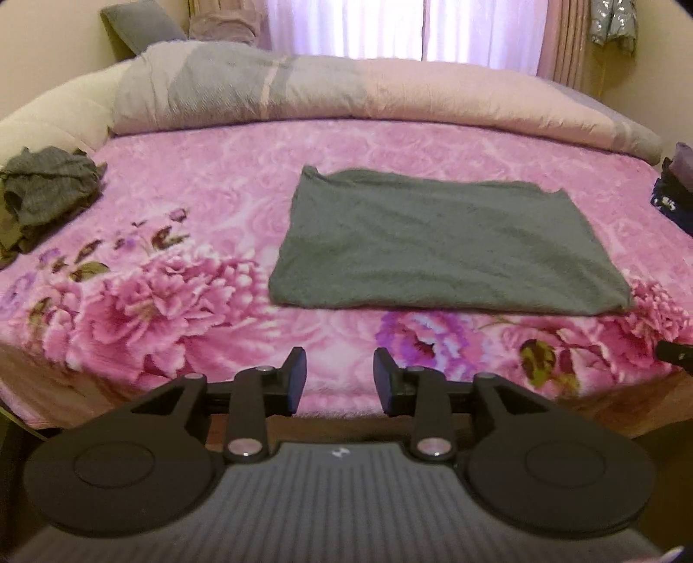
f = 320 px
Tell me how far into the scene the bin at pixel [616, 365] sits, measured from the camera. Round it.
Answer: bin not visible
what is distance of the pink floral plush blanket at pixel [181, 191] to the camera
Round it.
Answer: 0.52 m
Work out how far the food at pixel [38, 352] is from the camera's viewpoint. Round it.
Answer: no food visible
